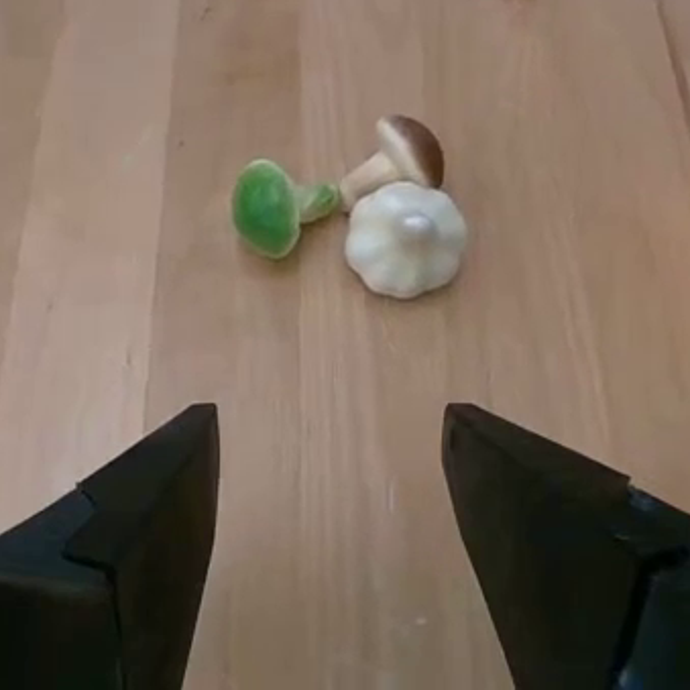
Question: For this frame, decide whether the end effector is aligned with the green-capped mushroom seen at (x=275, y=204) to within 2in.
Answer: Yes.

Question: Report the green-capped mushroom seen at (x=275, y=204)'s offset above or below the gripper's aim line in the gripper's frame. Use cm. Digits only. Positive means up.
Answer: 2.3

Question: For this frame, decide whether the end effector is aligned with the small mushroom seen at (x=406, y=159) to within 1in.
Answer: No.

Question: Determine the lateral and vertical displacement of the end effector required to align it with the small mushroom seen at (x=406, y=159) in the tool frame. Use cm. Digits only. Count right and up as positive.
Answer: 3.0, 3.5

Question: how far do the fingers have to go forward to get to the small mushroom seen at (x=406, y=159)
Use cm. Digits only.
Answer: 11.4

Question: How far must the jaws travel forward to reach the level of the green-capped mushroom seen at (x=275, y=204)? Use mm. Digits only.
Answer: 106

